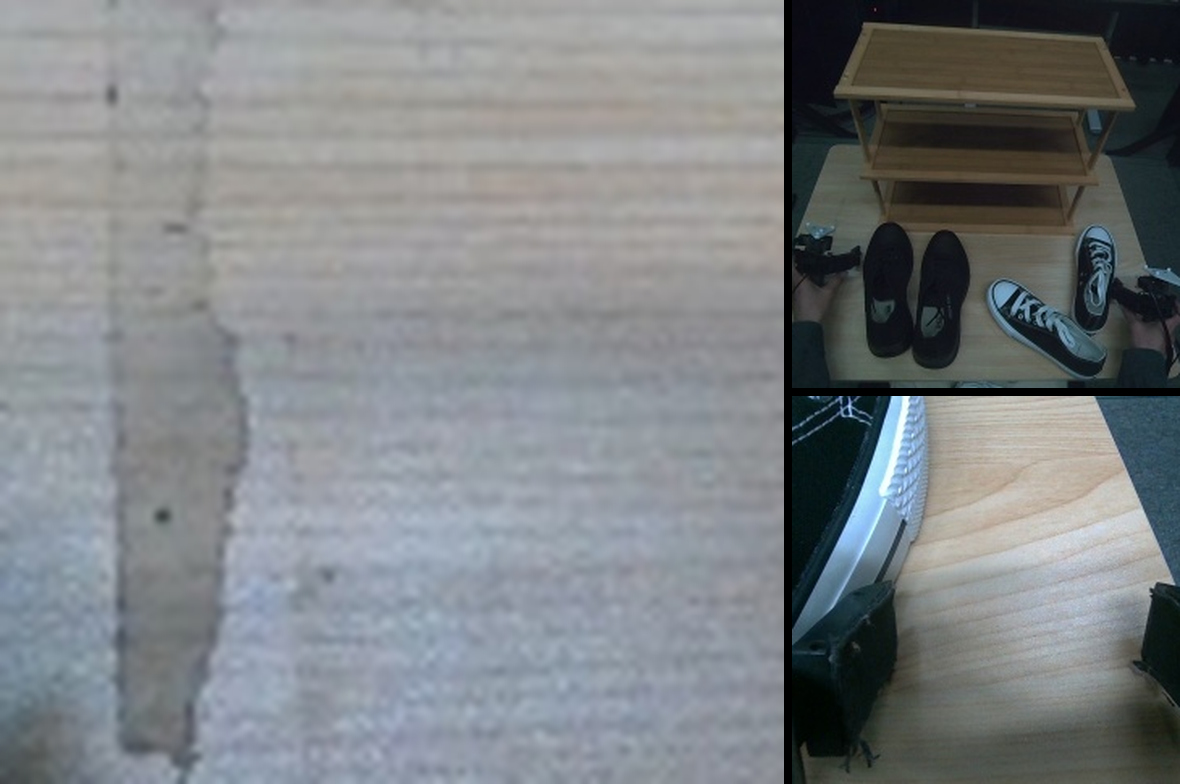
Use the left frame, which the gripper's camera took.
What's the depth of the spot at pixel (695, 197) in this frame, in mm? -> Approximately 122 mm
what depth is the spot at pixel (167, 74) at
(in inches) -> Approximately 5 in
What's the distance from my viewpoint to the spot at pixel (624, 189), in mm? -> Approximately 122 mm
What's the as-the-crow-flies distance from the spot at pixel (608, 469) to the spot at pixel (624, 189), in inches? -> Approximately 1 in
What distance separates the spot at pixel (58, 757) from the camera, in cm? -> Approximately 10 cm
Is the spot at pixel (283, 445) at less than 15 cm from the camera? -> Yes
